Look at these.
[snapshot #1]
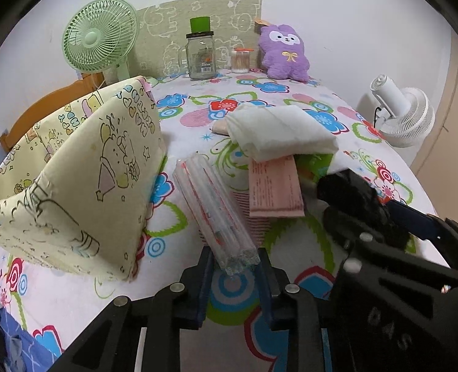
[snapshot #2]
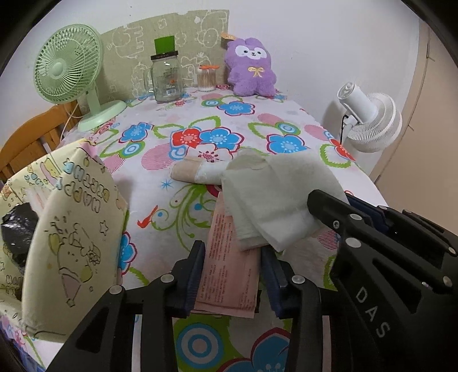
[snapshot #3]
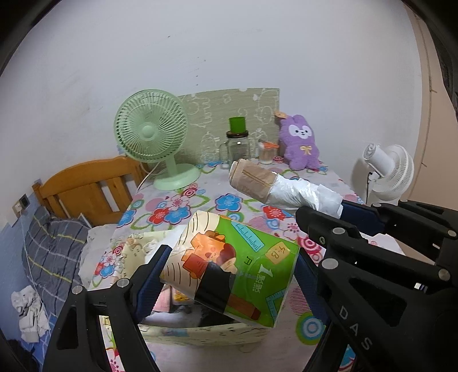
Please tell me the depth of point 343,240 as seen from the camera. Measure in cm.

7.1cm

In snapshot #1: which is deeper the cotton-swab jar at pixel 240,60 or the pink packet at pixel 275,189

The cotton-swab jar

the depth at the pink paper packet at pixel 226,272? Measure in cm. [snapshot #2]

10.7cm

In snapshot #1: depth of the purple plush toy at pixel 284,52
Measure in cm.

40.5cm

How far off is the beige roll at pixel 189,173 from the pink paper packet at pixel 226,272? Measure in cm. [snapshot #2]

12.8cm

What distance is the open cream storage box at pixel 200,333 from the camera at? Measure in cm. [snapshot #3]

13.2cm

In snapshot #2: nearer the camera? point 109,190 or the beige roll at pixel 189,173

Point 109,190

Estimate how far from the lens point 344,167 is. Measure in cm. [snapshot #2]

23.7cm

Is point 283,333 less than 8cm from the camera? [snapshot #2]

No

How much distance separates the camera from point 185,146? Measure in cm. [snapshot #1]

22.3cm

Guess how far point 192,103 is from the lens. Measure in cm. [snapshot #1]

32.1cm

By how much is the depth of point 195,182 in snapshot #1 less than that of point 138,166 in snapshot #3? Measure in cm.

50.6cm

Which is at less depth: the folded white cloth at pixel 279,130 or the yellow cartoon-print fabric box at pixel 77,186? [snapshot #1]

The yellow cartoon-print fabric box

